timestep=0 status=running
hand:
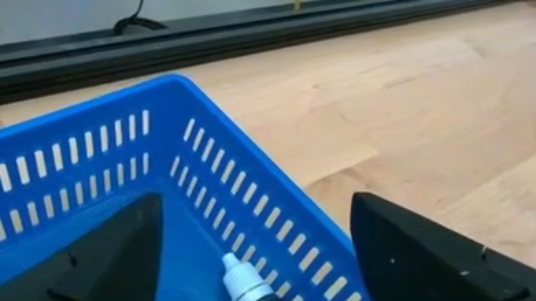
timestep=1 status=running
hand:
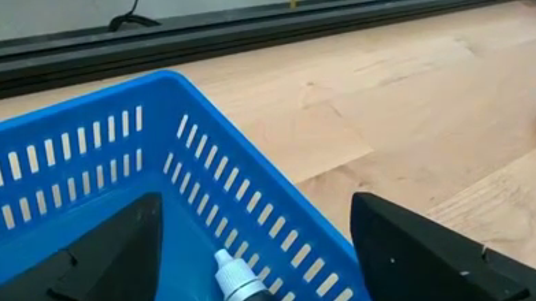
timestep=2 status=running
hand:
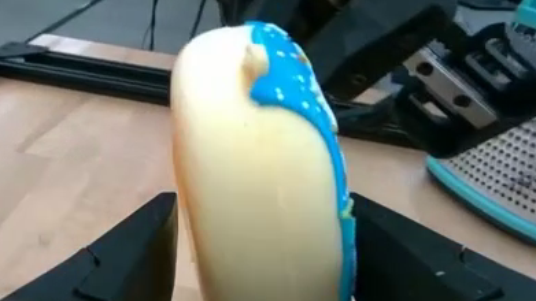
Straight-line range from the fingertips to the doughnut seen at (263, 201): 1.2 in.
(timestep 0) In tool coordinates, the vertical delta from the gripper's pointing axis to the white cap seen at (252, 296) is 2.7 in down.
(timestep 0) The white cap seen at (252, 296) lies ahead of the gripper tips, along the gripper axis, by 1.9 in.
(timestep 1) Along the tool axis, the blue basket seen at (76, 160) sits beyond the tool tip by 3.1 in.
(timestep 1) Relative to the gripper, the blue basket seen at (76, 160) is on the left.
